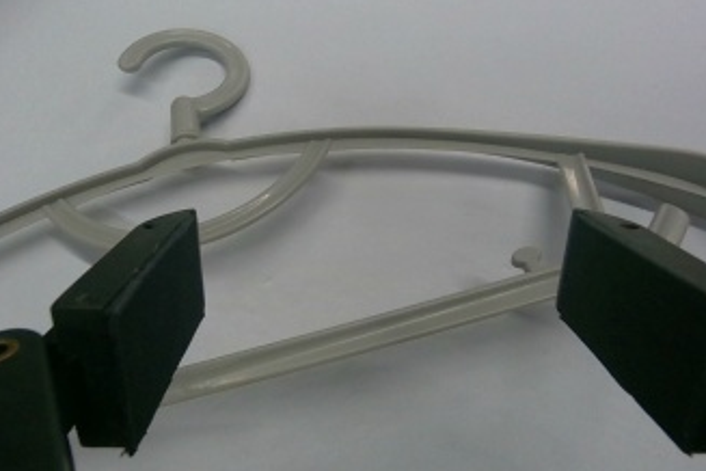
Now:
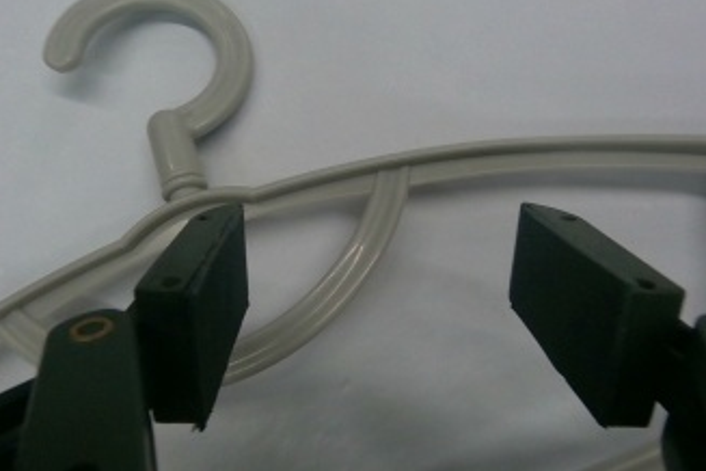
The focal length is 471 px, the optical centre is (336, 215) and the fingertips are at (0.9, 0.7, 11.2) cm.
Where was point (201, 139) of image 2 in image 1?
[205, 122]
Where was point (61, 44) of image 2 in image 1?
[131, 55]
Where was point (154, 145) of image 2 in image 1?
[172, 116]
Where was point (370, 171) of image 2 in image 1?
[305, 139]
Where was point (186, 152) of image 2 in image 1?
[192, 122]
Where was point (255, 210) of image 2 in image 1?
[227, 157]
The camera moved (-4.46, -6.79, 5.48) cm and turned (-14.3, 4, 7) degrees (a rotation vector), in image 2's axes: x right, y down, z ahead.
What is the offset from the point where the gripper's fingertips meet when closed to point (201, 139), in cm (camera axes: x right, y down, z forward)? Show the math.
In image 1: (205, 122)
Lens distortion: small
Corrected for the turn = (205, 122) rotated by (14.3, -4, -7) degrees = (137, 8)
Parallax in y = 8 - 139 = -131 px
Pixels from centre = 8 - 215 = -207 px
Depth = (focal length · move down - pixels from centre · move ahead) / parallax = (471 · (-6.79) - (-207) · 5.48) / (-131) = (-3198.09 - (-1134.36)) / (-131) = -2063.73 / (-131) = 15.8 cm
Right of the camera = (x - centre x) · depth / focal length = (201 - 336) · 15.8 / 471 = -4.5 cm
Down from the camera = (y - centre y) · depth / focal length = (139 - 215) · 15.8 / 471 = -2.5 cm
From the fingertips = (right, down, depth) - fingertips = (-4.5, -2.5, 15.8) - (0.9, 0.7, 11.2) = (-5.4, -3.2, 4.6) cm
Is that point where the fingertips would close? no
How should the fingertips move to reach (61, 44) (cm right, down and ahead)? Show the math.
In image 1: (131, 55)
Lens distortion: small
Corrected for the turn = (131, 55) rotated by (14.3, -4, -7) degrees = (33, -66)
Parallax in y = -66 - 44 = -110 px
Pixels from centre = -66 - 215 = -281 px
Depth = (focal length · move down - pixels from centre · move ahead) / parallax = (471 · (-6.79) - (-281) · 5.48) / (-110) = (-3198.09 - (-1539.88)) / (-110) = -1658.21 / (-110) = 15.1 cm
Right of the camera = (x - centre x) · depth / focal length = (61 - 336) · 15.1 / 471 = -8.8 cm
Down from the camera = (y - centre y) · depth / focal length = (44 - 215) · 15.1 / 471 = -5.5 cm
From the fingertips = (right, down, depth) - fingertips = (-8.8, -5.5, 15.1) - (0.9, 0.7, 11.2) = (-9.7, -6.2, 3.9) cm
Is that point where the fingertips would close? no
